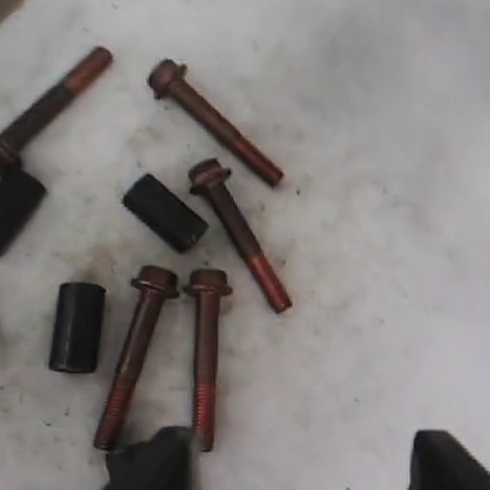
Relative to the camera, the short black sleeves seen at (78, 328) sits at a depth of 26 cm.
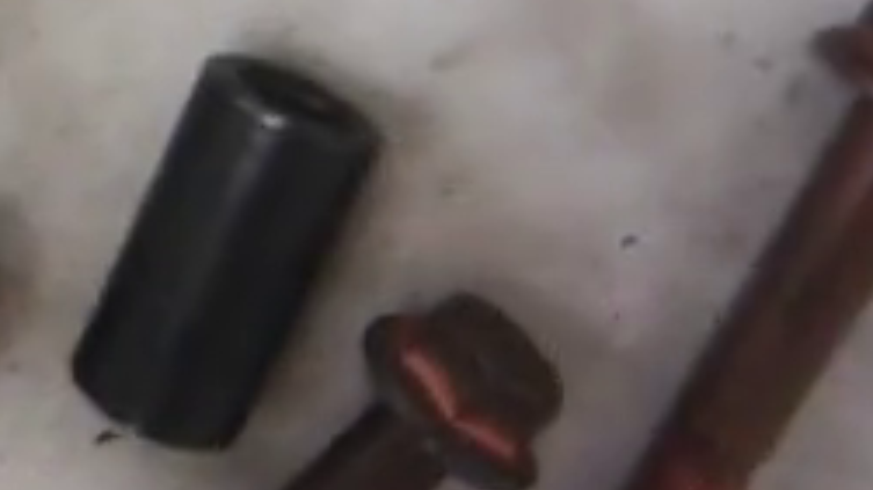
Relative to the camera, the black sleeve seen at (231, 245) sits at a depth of 15 cm.
